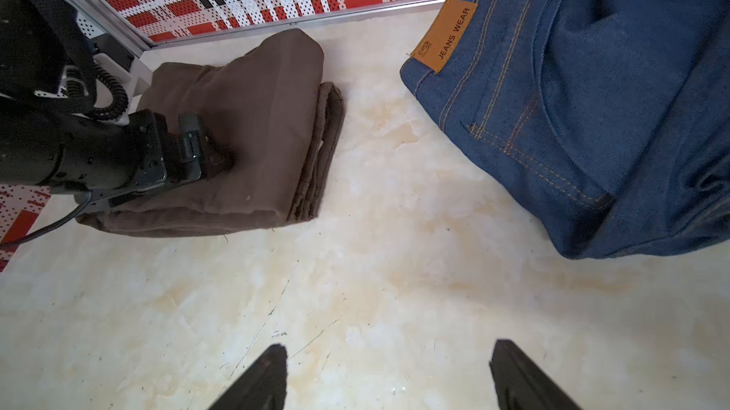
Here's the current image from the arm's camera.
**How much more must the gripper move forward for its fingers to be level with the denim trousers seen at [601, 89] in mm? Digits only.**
107

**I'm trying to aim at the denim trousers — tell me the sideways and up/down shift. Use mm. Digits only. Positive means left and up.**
(-123, +78)

